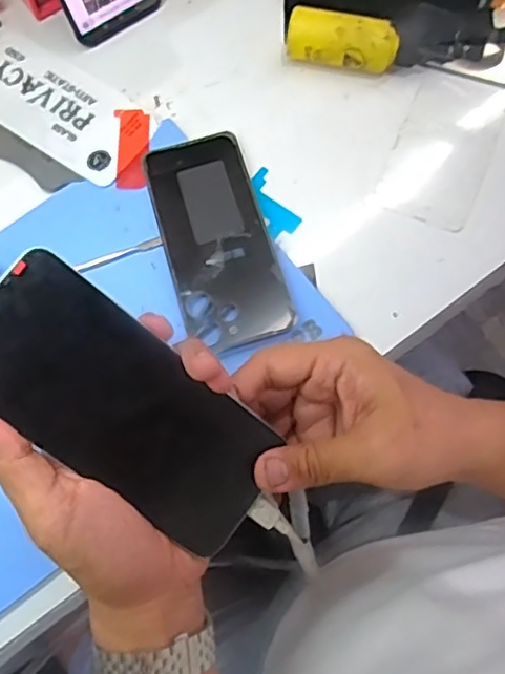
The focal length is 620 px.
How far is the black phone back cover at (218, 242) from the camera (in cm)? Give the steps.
Edges: (187, 141), (245, 344)
True span ≈ 14.8 cm
Apparent span = √((245 - 187)² + (344 - 141)²) = 211 px
Depth = focal length · true span / apparent span = 620 · 14.8 / 211 = 43.5 cm
